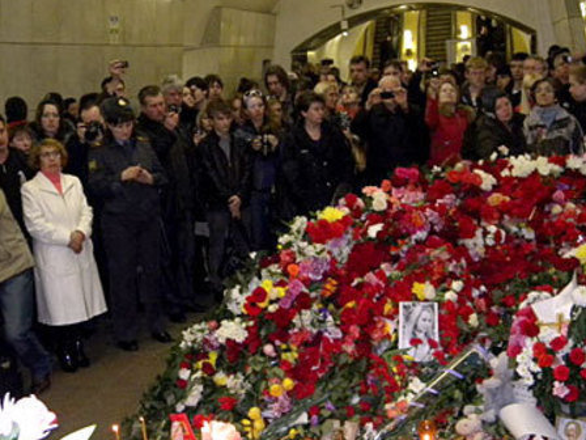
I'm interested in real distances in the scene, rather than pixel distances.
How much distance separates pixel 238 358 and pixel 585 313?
1733 mm

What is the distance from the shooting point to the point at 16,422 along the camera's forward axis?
101 inches

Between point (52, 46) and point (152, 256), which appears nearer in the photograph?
point (152, 256)

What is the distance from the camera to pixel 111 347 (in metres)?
8.02

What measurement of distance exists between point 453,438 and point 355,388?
0.67m

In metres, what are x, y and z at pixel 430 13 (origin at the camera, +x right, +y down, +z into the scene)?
(3.27, -4.89, 29.38)

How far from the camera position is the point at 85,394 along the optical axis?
6.91 m

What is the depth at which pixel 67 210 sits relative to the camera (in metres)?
7.19

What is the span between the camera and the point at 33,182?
282 inches

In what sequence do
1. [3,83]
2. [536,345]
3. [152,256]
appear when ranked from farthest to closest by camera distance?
[3,83] > [152,256] > [536,345]

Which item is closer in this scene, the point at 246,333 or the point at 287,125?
the point at 246,333

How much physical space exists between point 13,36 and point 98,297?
18.0ft

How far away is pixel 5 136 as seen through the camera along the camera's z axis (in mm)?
7315

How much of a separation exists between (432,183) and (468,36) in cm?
2366

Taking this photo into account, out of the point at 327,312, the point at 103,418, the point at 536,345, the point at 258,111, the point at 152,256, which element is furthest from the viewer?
the point at 258,111

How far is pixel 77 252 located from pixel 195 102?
382cm

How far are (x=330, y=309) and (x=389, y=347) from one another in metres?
0.44

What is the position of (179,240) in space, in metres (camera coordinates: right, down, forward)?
(-0.81, 0.15, 8.93)

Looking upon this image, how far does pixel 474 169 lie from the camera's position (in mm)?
6040

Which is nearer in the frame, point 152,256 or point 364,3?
point 152,256

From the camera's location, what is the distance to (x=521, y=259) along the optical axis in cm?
503

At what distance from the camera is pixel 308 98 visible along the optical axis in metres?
8.98

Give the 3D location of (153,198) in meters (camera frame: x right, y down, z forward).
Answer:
(-0.89, -0.14, 7.96)
